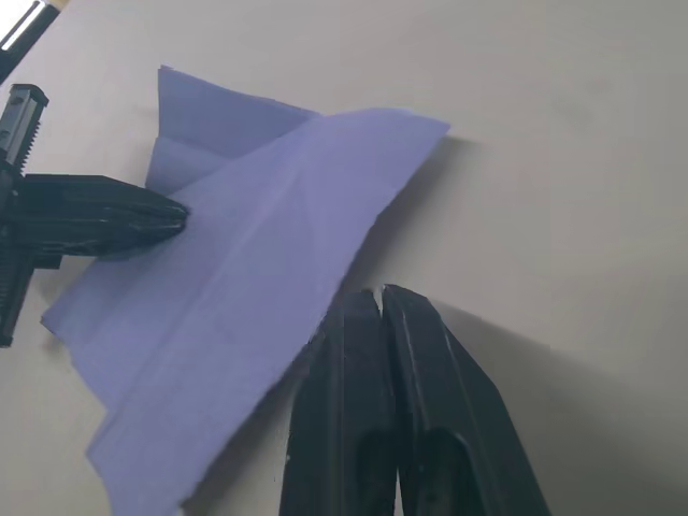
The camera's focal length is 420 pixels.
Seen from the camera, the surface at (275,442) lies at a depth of 11.3cm.
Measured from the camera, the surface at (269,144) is 18.3cm away.
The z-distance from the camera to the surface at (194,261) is 17.1cm.
